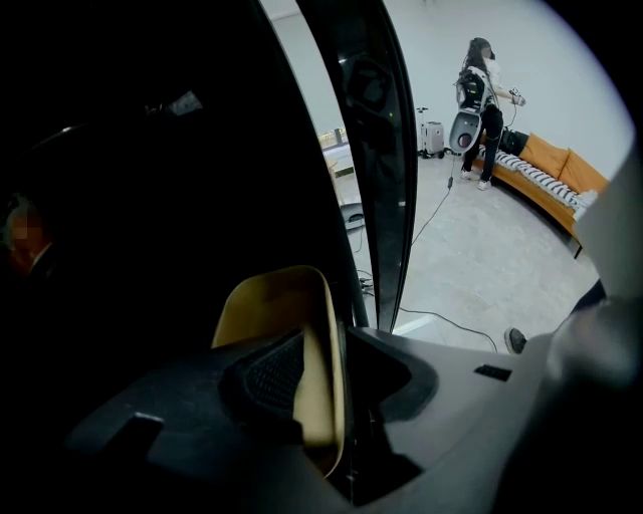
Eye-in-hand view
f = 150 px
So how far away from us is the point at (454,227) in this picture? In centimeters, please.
92.3 centimeters
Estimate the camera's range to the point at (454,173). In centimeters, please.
138.8 centimeters
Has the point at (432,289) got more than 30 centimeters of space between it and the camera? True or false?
true
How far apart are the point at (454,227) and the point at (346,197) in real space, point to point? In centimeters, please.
112.0 centimeters
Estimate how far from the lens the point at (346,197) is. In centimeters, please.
164.5 centimeters
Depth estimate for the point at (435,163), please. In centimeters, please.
166.8 centimeters
